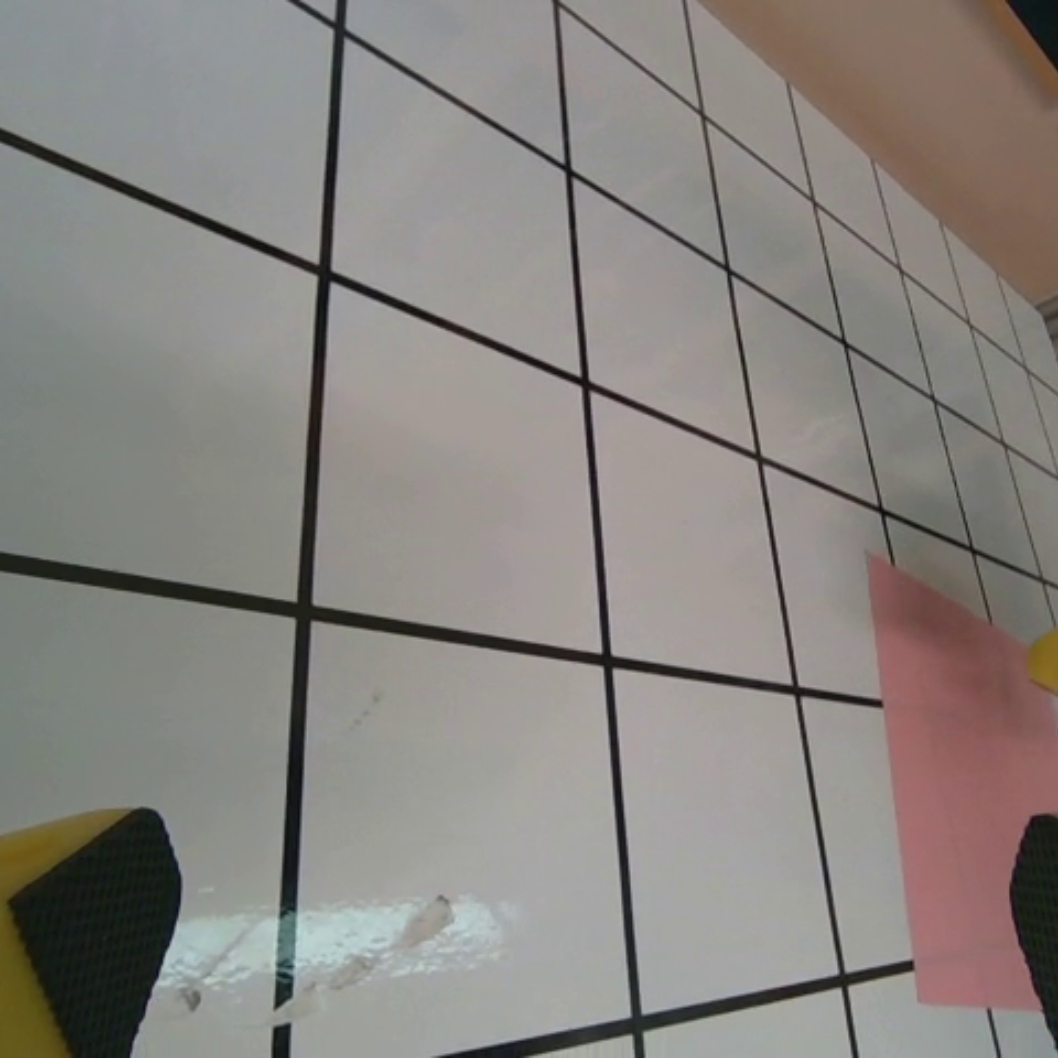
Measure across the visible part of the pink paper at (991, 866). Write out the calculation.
Real span ≈ 18.9 cm
Opposite edges: (960, 605), (1008, 1008)
Span in the image = √((1008 − 960)² + (1008 − 605)²) = 406 px
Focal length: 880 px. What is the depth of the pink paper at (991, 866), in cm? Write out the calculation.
Distance from the camera = focal length × real span ÷ span in the image = 880 × 18.9 ÷ 406 = 41.0 cm
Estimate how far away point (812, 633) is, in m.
0.354
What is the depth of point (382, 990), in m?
0.189
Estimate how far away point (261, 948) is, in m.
0.175
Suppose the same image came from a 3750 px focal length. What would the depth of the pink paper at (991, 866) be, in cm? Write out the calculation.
Distance from the camera = focal length × real span ÷ span in the image = 3750 × 18.9 ÷ 406 = 174.6 cm
